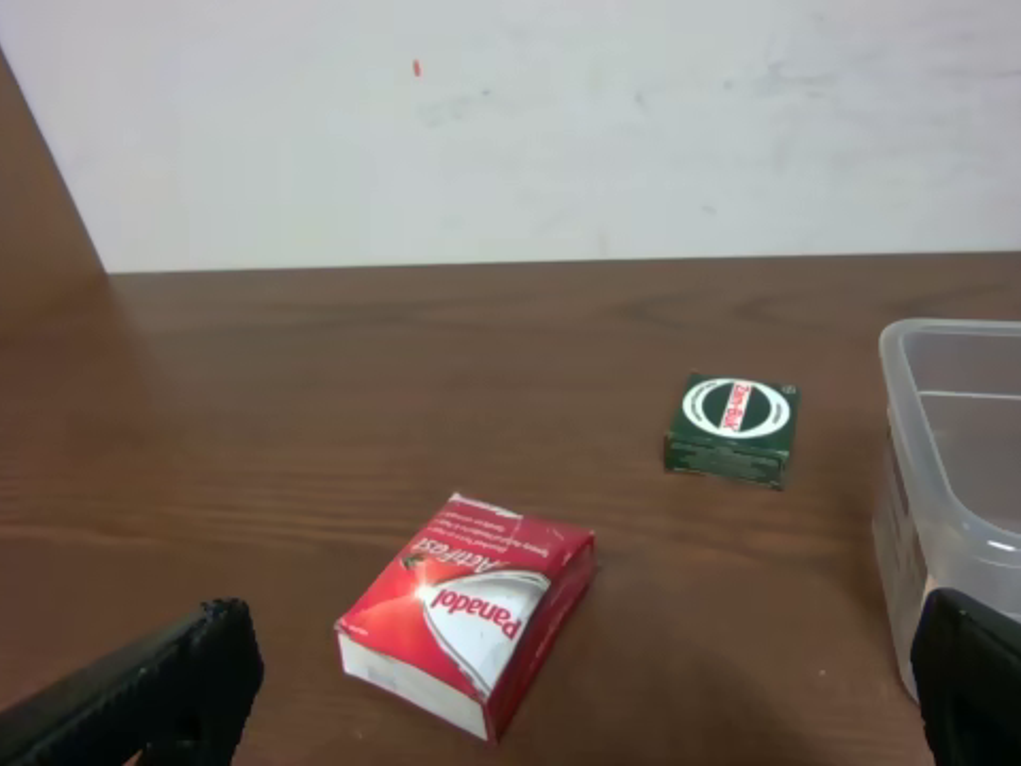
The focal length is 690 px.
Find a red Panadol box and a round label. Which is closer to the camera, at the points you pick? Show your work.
Red Panadol box: at (469, 618), depth ≈ 25.5 cm
Round label: at (737, 426), depth ≈ 35.7 cm
Depths: 25.5 < 35.7
Closer: red Panadol box
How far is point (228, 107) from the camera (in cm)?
58.6
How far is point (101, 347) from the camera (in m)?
0.56
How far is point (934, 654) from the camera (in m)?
0.09
